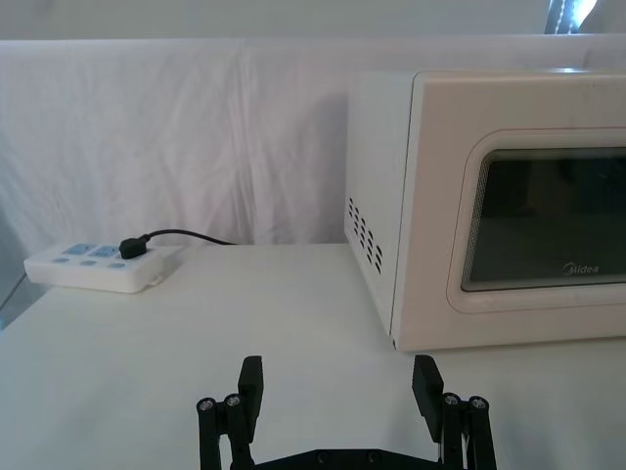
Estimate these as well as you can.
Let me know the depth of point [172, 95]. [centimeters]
approximately 59.7 cm
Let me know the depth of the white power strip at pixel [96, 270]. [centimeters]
approximately 48.6 cm
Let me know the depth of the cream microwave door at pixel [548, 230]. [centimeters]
approximately 33.7 cm
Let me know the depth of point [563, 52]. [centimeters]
approximately 59.0 cm
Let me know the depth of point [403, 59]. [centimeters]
approximately 58.7 cm
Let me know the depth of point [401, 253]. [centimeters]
approximately 33.0 cm
